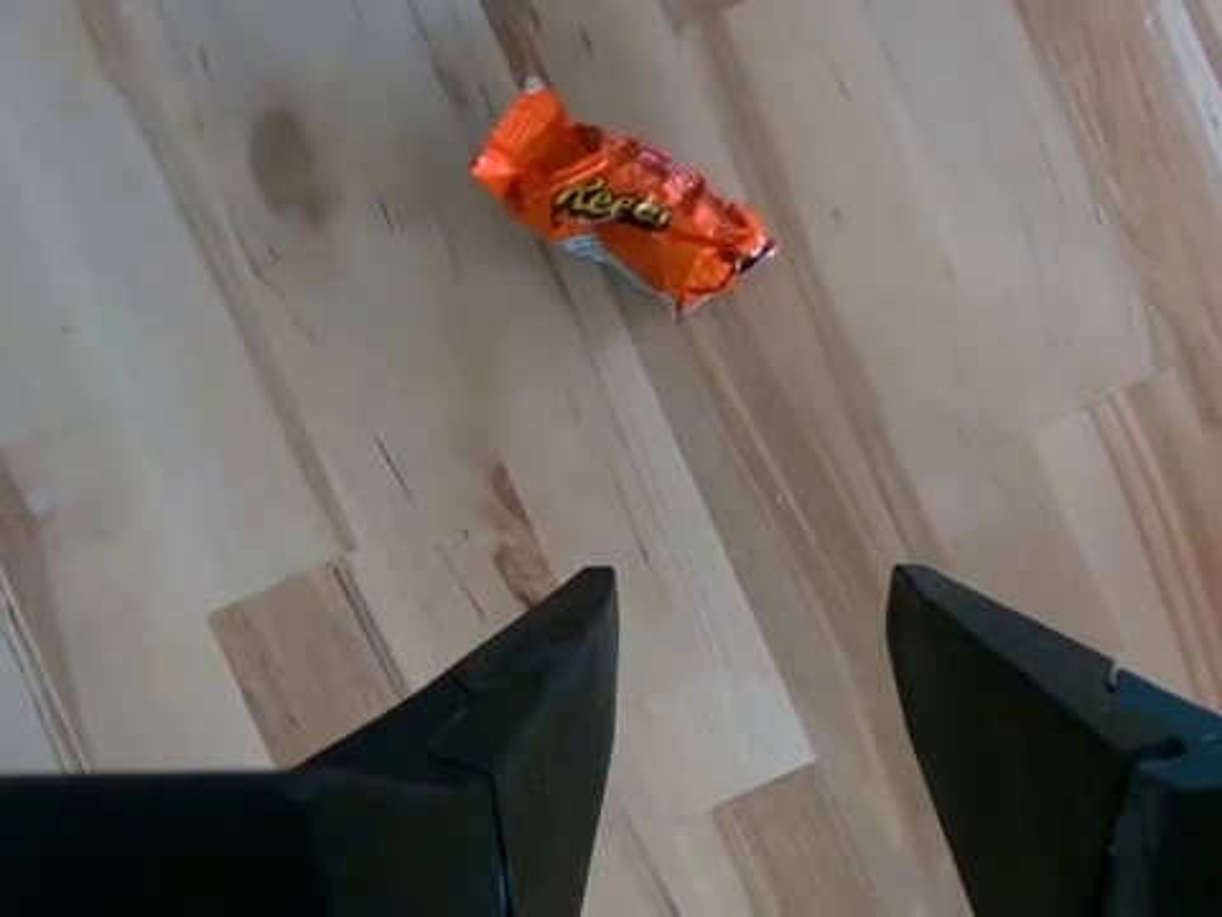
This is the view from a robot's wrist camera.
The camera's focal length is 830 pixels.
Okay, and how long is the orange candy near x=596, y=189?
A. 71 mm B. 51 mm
A. 71 mm
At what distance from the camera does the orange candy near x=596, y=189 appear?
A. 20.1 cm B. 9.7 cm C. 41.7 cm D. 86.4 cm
A. 20.1 cm
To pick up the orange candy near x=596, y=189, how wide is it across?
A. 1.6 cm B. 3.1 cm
B. 3.1 cm
